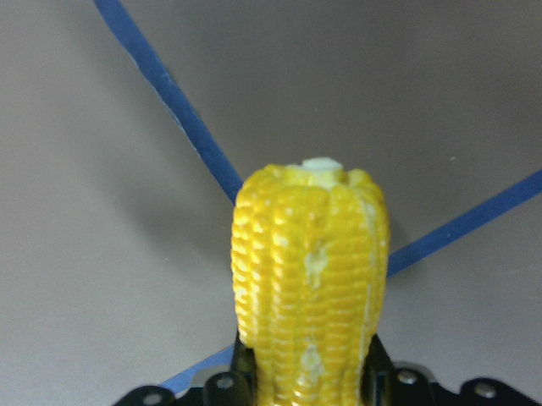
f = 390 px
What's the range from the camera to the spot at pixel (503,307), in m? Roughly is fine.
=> 0.19 meters from the camera.
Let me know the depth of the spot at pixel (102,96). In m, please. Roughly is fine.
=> 0.17 meters or so.
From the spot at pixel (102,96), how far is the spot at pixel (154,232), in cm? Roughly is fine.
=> Approximately 7 centimeters.
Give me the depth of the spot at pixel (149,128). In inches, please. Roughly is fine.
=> I'd estimate 7 inches.
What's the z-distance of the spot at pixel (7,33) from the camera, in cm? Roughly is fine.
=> Around 17 centimeters.
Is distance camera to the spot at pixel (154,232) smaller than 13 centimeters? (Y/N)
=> N
